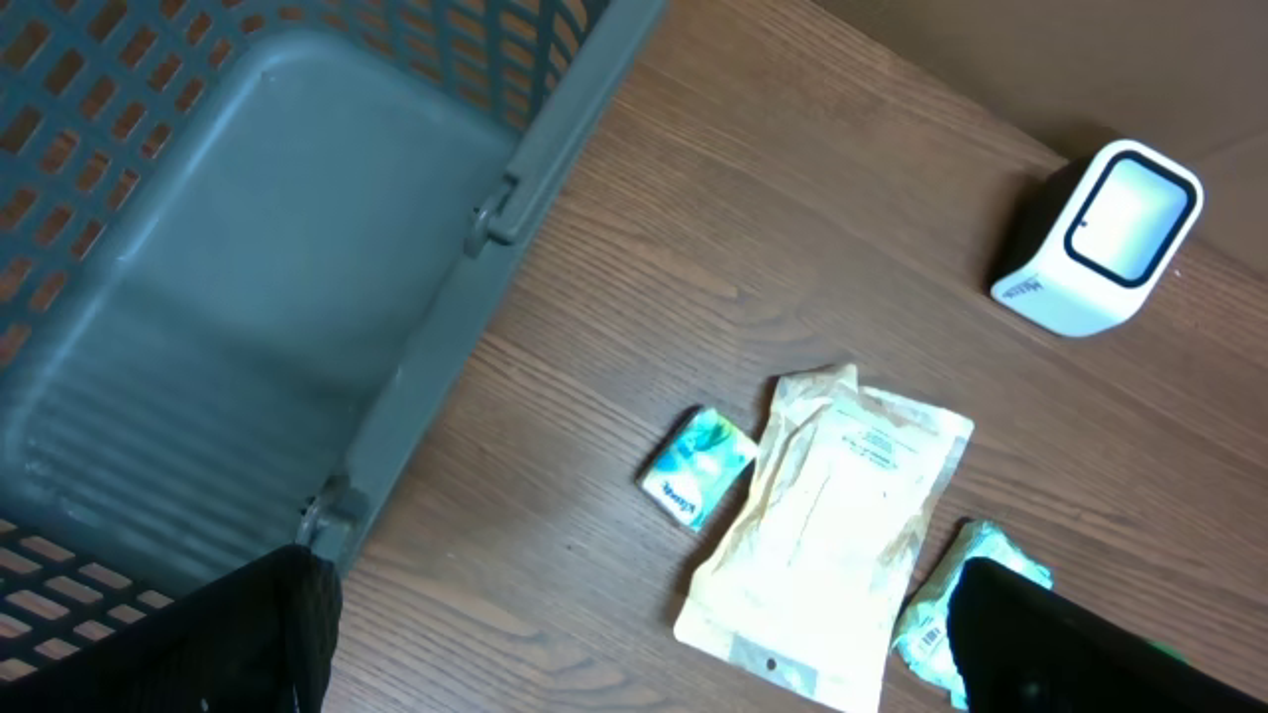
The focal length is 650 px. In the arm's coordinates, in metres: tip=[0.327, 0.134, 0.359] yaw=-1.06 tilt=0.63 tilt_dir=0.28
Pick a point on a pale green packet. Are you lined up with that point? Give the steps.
Pale green packet: pixel (706, 456)
Spot straight below the gripper: (549, 485)
Gap right in the image: about 0.104 m
Gap up in the image: about 0.021 m
Image right, in the arm's axes = (cos(yaw), sin(yaw)) = (cos(-1.06), sin(-1.06)) = (0.489, -0.872)
Image up, in the arm's axes = (-sin(yaw), cos(yaw)) = (0.872, 0.489)
Move = gap right * image right + gap up * image up = 0.104 * (0.489, -0.872) + 0.021 * (0.872, 0.489) = (0.069, -0.080) m
New position = tip + move = (0.327, 0.134) + (0.069, -0.080) = (0.396, 0.054) m
Distance to move = sqrt(0.069^2 + (-0.080)^2) = 0.106 m
Lined up (within 0.02 m)? 0.106 >= 0.02, so no
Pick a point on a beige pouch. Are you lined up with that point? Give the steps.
Beige pouch: pixel (799, 585)
Spot straight below the gripper: (549, 485)
Gap right in the image: about 0.169 m
Gap up in the image: about -0.065 m
Image right, in the arm's axes = (cos(yaw), sin(yaw)) = (cos(-1.06), sin(-1.06)) = (0.489, -0.872)
Image up, in the arm's axes = (-sin(yaw), cos(yaw)) = (0.872, 0.489)
Move = gap right * image right + gap up * image up = 0.169 * (0.489, -0.872) + (-0.065) * (0.872, 0.489) = (0.026, -0.179) m
New position = tip + move = (0.327, 0.134) + (0.026, -0.179) = (0.353, -0.045) m
Distance to move = sqrt(0.026^2 + (-0.179)^2) = 0.181 m
Lined up (within 0.02 m)? 0.181 >= 0.02, so no
